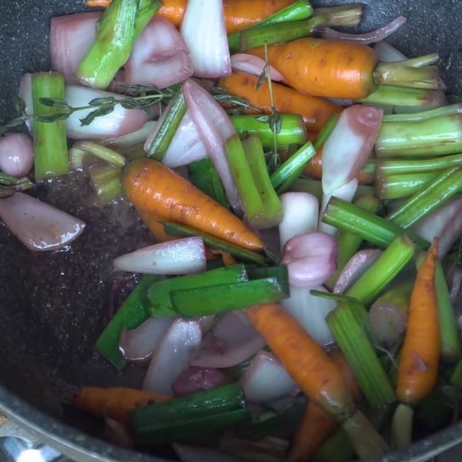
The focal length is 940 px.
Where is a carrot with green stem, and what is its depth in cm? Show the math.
Position in the image: (418, 350)
Edge pixels: (401, 447), (435, 237)
Apparent size = √((435 − 401)² + (447 − 237)²) = 213 px
Real size ≈ 10.2 cm
Depth = focal length × real size / apparent size = 940 × 10.2 / 213 = 45.0 cm
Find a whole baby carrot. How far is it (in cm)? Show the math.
Position in the image: (182, 202)
Edge pixels: (124, 171), (263, 246)
Apparent size = √((263 − 124)² + (246 − 171)²) = 158 px
Real size ≈ 8.5 cm
Depth = focal length × real size / apparent size = 940 × 8.5 / 158 = 50.6 cm
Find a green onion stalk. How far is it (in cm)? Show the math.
Position in the image: (365, 224)
Edge pixels: (325, 209), (427, 247)
Apparent size = √((427 − 325)² + (247 − 209)²) = 109 px
Real size ≈ 5.7 cm
Depth = focal length × real size / apparent size = 940 × 5.7 / 109 = 49.2 cm
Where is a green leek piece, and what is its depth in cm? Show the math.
Position in the image: (214, 242)
Edge pixels: (161, 222), (267, 261)
Apparent size = √((267 − 161)² + (261 − 222)²) = 113 px
Real size ≈ 6.0 cm
Depth = focal length × real size / apparent size = 940 × 6.0 / 113 = 49.9 cm
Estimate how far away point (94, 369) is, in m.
0.498
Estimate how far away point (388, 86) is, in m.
0.536
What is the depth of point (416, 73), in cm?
53.2
